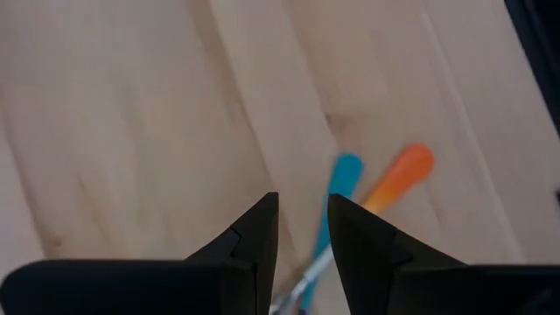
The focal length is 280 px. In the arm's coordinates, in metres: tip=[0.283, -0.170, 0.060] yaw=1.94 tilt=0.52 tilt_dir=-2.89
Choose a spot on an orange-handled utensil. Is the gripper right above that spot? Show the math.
Orange-handled utensil: at (402, 178)
Where the gripper would land: (291, 208)
Error right in the image ≈ 0.072 m
Error up in the image ≈ 0.018 m
Image right, in the arm's axes = (cos(yaw), sin(yaw)) = (cos(1.94), sin(1.94)) = (-0.361, 0.933)
Image up, in the arm's axes = (-sin(yaw), cos(yaw)) = (-0.933, -0.361)
Move = error right × image right + error up × image up = 0.072 × (-0.361, 0.933) + 0.018 × (-0.933, -0.361) = (-0.043, 0.061) m
New position = tip + move = (0.283, -0.170) + (-0.043, 0.061) = (0.240, -0.109) m
Length of the move = √((-0.043)² + 0.061²) = 0.075 m
Lined up (within 0.02 m)? 0.075 ≥ 0.02, so no
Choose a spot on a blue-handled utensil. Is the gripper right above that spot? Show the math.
Blue-handled utensil: at (346, 174)
Where the gripper would land: (291, 208)
Error right in the image ≈ 0.036 m
Error up in the image ≈ 0.020 m
Image right, in the arm's axes = (cos(yaw), sin(yaw)) = (cos(1.94), sin(1.94)) = (-0.361, 0.933)
Image up, in the arm's axes = (-sin(yaw), cos(yaw)) = (-0.933, -0.361)
Move = error right × image right + error up × image up = 0.036 × (-0.361, 0.933) + 0.020 × (-0.933, -0.361) = (-0.032, 0.026) m
New position = tip + move = (0.283, -0.170) + (-0.032, 0.026) = (0.251, -0.144) m
Length of the move = √((-0.032)² + 0.026²) = 0.041 m
Lined up (within 0.02 m)? 0.041 ≥ 0.02, so no
